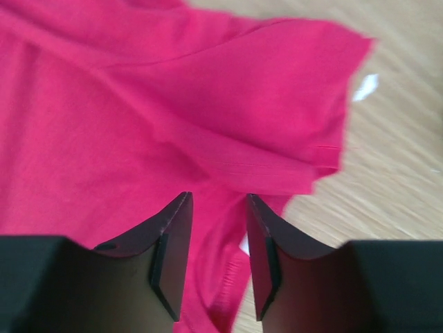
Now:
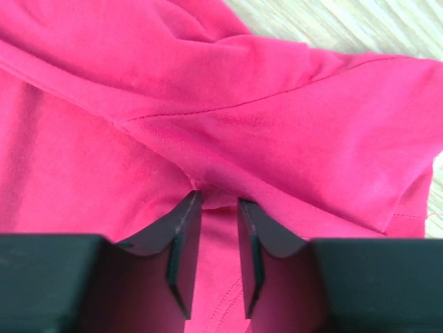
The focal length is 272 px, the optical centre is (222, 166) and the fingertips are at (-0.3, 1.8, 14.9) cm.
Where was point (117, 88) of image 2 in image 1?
[89, 45]
